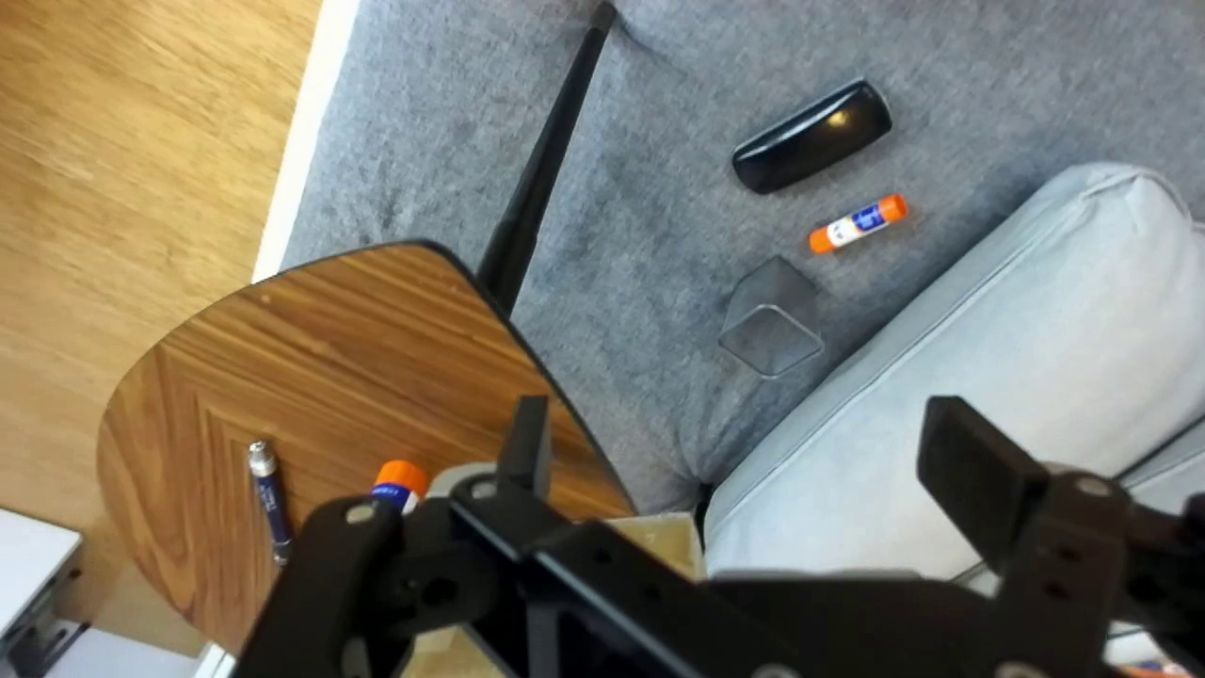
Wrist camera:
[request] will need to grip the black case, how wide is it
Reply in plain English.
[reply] About 6.0cm across.
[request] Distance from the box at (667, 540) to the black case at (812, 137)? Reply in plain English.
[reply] approx 46.4cm
